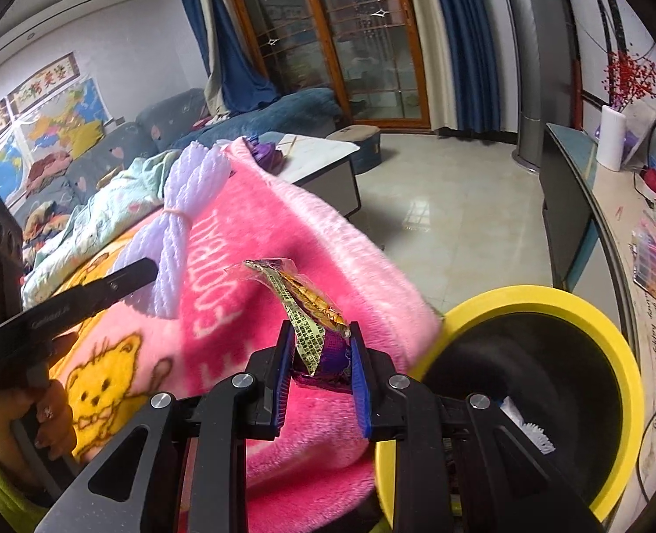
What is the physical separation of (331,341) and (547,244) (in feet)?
3.972

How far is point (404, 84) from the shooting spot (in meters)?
1.848

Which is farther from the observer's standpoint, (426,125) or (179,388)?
(426,125)

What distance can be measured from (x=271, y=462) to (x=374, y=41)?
258.7 centimetres

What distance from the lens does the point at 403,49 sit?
1.618 metres

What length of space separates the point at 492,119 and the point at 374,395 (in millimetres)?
2109

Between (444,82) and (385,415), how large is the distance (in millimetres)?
2043

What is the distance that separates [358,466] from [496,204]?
52.29 inches

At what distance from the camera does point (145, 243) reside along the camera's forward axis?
170 millimetres

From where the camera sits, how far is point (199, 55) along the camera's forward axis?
6.976ft

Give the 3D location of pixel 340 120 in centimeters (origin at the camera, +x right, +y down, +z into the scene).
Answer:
(12.1, -134.9, 223.1)

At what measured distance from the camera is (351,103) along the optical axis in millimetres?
2249

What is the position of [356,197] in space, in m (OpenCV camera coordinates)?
(0.107, -0.261, 0.998)

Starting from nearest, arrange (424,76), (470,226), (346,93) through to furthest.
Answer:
(470,226) → (424,76) → (346,93)

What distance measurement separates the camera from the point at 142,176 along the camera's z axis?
0.474m

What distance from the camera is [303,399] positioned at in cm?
15.7

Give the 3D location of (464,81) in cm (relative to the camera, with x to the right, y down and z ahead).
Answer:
(93.3, -123.3, 131.9)

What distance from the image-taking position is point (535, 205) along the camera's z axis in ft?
3.424

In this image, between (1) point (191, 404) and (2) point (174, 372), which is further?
(2) point (174, 372)

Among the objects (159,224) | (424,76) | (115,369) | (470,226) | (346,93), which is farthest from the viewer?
(346,93)

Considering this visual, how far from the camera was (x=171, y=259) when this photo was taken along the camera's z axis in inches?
6.63

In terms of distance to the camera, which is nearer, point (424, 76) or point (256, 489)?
point (256, 489)

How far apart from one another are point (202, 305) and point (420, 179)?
1.449 metres
